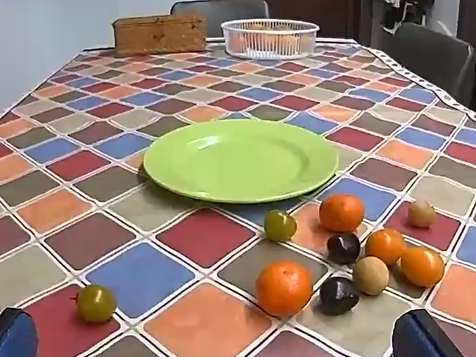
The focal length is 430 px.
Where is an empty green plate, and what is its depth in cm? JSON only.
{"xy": [240, 161], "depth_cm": 51.2}
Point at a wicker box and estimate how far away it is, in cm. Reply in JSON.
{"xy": [158, 34], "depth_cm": 112.5}
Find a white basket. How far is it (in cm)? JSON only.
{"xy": [269, 37], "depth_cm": 102.9}
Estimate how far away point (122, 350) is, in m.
0.272
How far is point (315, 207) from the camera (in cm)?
42.5
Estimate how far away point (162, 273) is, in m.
0.342
